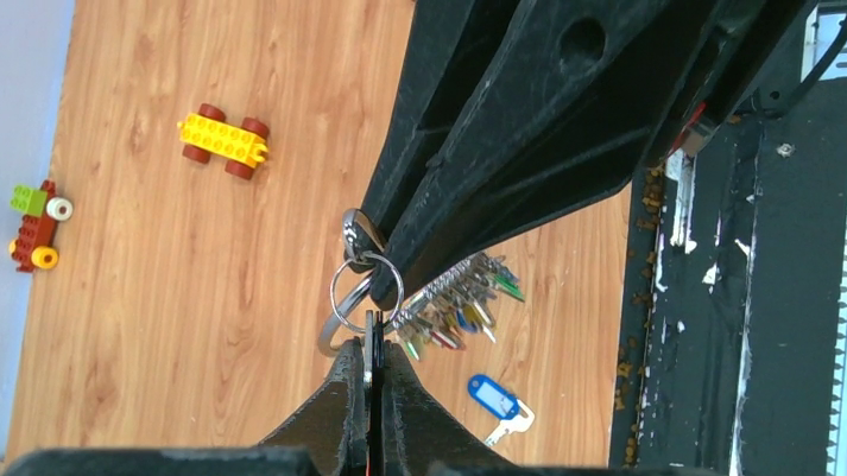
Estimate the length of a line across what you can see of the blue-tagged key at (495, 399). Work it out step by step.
Real size: about 4.8 cm
Opposite edges: (469, 379), (515, 414)
Apparent size = sqrt((515 - 469)^2 + (414 - 379)^2) = 58 px
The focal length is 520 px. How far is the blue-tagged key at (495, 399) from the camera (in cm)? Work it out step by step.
Distance = focal length * real size / apparent size = 520 * 4.8 / 58 = 43.0 cm
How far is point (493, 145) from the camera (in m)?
0.104
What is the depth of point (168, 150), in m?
0.603
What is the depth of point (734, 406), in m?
0.375
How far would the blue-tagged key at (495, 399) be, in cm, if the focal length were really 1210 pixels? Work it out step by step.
Distance = focal length * real size / apparent size = 1210 * 4.8 / 58 = 100.1 cm
